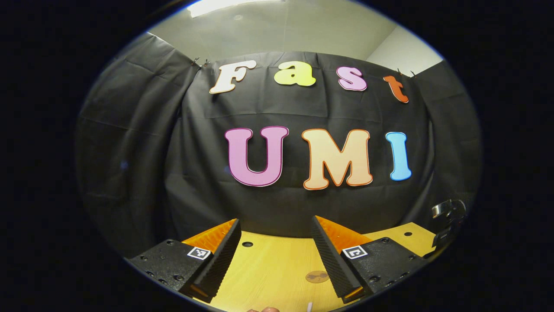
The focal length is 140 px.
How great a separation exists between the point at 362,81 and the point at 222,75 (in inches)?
36.57

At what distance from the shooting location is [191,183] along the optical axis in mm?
633

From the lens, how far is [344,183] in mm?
577

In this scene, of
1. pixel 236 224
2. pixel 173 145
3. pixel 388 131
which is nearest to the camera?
pixel 236 224

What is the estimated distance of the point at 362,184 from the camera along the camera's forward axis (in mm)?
560

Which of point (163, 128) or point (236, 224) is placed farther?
point (163, 128)

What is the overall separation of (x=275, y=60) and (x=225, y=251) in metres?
1.047

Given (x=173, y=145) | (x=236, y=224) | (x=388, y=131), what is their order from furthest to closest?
(x=173, y=145) → (x=388, y=131) → (x=236, y=224)

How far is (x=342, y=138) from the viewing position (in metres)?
0.588

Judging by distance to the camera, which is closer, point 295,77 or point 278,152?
point 278,152

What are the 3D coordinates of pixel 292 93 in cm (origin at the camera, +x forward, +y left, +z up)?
(65.9, -8.3, 38.8)

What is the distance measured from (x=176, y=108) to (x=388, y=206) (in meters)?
1.422

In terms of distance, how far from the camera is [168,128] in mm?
622

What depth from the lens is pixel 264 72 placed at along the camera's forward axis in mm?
707

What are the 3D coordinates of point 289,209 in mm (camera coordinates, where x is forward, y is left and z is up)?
(614, -60, -275)

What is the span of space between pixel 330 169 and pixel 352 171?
0.359 ft

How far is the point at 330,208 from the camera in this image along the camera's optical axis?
1.922 ft

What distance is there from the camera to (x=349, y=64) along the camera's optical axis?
2.123 ft

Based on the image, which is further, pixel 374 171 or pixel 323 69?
pixel 323 69

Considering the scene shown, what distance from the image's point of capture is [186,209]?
60.0cm

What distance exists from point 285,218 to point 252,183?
25.6 cm

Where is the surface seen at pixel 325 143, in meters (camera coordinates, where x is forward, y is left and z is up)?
(0.591, -0.218, 0.077)

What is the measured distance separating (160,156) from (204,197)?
0.368 meters
